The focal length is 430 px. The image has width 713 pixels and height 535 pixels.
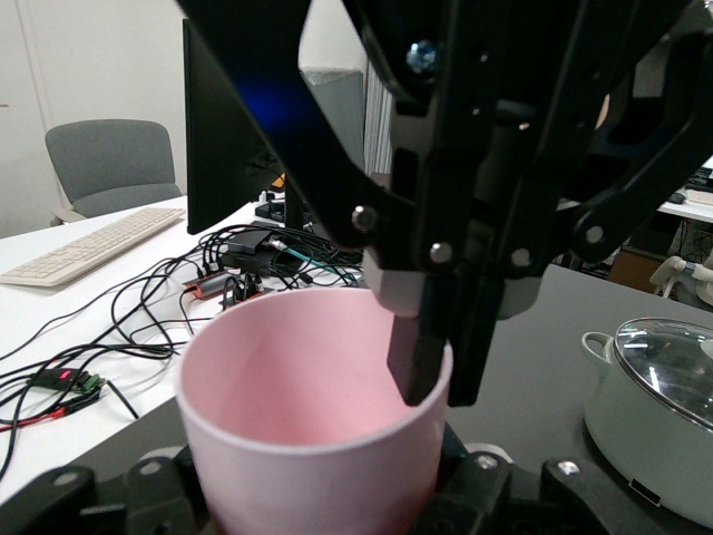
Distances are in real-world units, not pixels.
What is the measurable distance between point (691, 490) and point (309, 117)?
1.917 feet

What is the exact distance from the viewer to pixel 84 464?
485mm

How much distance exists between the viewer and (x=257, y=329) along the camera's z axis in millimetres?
132

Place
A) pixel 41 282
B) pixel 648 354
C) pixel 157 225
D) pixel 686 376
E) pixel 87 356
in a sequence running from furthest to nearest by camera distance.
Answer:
1. pixel 157 225
2. pixel 41 282
3. pixel 87 356
4. pixel 648 354
5. pixel 686 376

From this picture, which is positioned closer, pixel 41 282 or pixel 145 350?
pixel 145 350

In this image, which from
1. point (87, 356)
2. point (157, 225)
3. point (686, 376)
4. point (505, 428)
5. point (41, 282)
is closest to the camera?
point (686, 376)

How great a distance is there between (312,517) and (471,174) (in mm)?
80

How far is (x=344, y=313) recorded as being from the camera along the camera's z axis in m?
0.138

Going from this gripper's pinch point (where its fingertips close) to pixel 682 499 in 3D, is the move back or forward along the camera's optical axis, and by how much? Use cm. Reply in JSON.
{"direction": "forward", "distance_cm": 30.5}

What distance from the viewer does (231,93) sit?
2.369 ft

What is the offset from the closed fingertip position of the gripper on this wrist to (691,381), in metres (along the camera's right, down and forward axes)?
(0.384, 0.062, 0.318)

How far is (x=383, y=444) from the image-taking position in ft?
0.271

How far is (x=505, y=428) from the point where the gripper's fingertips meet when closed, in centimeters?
49.7

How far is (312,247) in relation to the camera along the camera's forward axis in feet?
3.036

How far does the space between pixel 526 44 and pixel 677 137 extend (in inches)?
2.07

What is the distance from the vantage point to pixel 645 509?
0.300 feet

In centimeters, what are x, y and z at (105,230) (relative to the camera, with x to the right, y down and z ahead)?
(-60.7, -10.0, 102.0)

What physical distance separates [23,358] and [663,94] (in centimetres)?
79.6

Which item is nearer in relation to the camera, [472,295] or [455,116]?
[455,116]

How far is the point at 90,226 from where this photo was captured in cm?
107.3

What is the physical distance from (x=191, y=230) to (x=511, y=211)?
0.688 metres

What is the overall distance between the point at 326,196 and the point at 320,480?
5.8 centimetres

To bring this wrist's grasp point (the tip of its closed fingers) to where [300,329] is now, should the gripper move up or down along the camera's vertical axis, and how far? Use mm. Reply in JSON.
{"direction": "up", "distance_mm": 44}

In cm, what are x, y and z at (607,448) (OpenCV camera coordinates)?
(30.9, 22.1, 53.5)

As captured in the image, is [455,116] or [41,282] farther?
[41,282]

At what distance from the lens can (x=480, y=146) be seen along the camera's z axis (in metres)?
0.094

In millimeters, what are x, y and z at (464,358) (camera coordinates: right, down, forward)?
(29, 24, 120)
